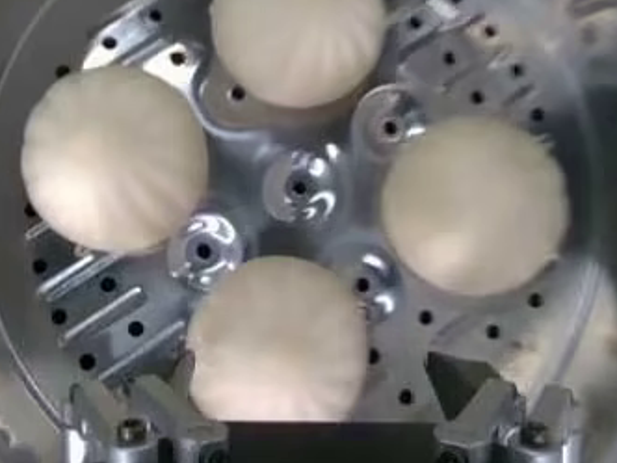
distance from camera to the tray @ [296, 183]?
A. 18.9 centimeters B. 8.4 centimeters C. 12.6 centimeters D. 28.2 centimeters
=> D. 28.2 centimeters
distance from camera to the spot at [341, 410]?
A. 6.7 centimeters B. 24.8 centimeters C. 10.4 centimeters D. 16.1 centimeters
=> B. 24.8 centimeters
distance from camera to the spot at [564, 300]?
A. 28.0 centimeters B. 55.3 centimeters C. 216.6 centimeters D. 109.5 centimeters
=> A. 28.0 centimeters
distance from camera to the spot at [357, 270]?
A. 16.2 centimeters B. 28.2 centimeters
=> B. 28.2 centimeters
